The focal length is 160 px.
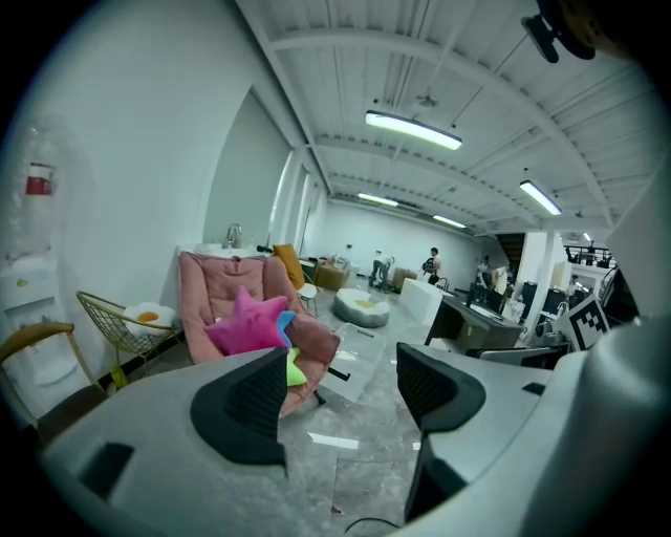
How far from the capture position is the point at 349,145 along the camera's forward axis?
7.732 ft

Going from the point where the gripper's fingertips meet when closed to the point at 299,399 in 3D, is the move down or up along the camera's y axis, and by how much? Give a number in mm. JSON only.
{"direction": "down", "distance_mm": 484}

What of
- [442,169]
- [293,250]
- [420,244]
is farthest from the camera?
[420,244]

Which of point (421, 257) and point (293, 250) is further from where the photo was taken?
point (421, 257)

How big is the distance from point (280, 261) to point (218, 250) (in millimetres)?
693

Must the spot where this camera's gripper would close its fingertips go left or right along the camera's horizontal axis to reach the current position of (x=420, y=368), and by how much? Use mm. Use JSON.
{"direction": "right", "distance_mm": 28}

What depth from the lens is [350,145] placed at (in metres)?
2.36

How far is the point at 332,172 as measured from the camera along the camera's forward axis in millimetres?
3857

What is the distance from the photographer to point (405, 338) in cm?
198.9

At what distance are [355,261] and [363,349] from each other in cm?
337.9

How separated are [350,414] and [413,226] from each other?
4.75m

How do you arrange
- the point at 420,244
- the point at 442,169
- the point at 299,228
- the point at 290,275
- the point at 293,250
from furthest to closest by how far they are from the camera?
the point at 420,244 → the point at 299,228 → the point at 442,169 → the point at 293,250 → the point at 290,275

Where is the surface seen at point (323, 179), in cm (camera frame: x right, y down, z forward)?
(-48.5, -250.1, 403.8)

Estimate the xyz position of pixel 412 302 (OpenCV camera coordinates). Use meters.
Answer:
(1.480, 0.674, 3.092)

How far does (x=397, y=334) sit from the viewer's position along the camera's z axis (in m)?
2.09

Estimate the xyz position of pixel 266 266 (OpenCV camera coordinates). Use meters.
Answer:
(-0.489, -0.021, 0.991)

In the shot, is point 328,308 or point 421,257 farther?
point 421,257

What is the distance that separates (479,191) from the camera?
226.8cm

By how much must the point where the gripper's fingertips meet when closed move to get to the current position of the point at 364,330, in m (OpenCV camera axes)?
(0.222, 0.548, 1.391)

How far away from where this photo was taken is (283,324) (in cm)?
78.8

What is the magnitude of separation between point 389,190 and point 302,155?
2509mm

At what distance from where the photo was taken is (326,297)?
2.95 metres

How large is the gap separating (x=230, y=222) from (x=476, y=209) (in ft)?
17.86

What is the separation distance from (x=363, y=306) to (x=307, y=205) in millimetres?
2654

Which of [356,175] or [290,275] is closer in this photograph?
[290,275]

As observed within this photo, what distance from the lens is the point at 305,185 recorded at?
3.38m

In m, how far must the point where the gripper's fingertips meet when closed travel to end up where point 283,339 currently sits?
0.68
